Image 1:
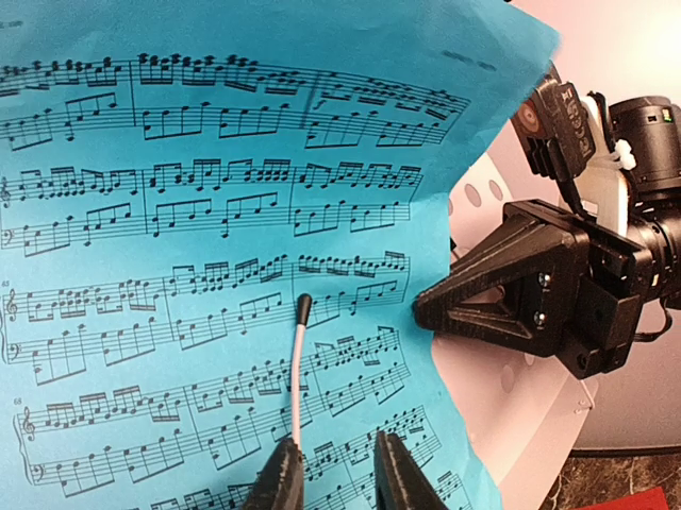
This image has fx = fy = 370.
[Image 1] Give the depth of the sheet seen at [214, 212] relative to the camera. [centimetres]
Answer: Approx. 12.4 centimetres.
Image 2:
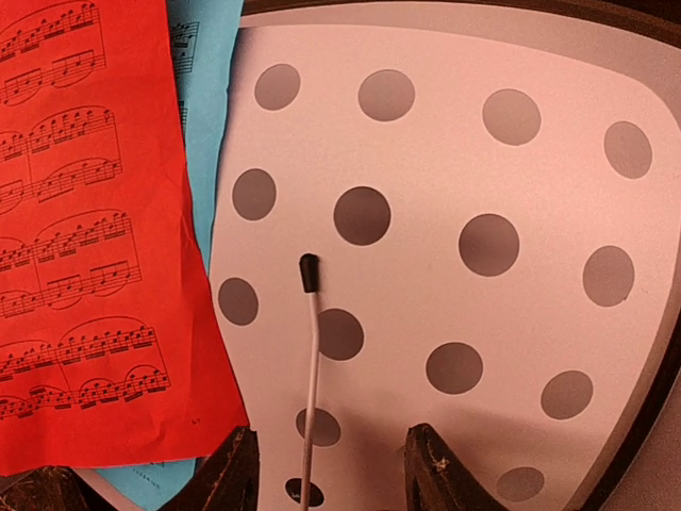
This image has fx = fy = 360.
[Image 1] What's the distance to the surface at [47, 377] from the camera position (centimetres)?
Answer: Approx. 8.9 centimetres.
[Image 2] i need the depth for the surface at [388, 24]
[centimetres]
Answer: Approx. 11.1 centimetres.
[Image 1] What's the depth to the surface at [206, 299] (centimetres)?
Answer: Approx. 12.9 centimetres.
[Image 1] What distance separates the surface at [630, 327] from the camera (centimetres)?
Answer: Approx. 12.7 centimetres.
